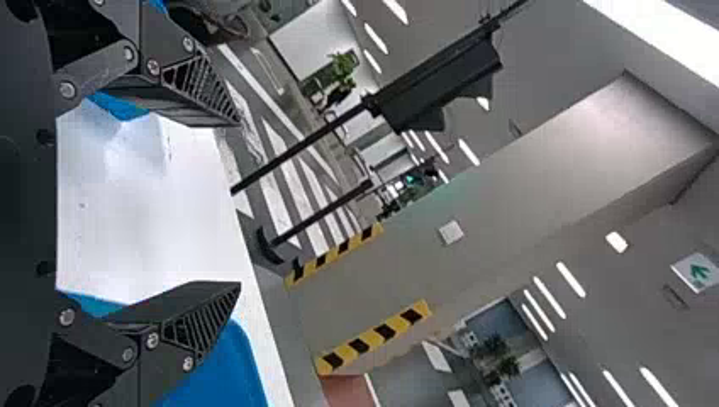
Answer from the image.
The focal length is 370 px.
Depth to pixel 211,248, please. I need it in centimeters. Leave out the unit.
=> 49.3
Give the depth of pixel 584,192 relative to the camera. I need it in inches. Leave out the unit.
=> 85.1
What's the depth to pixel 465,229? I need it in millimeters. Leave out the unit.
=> 2325
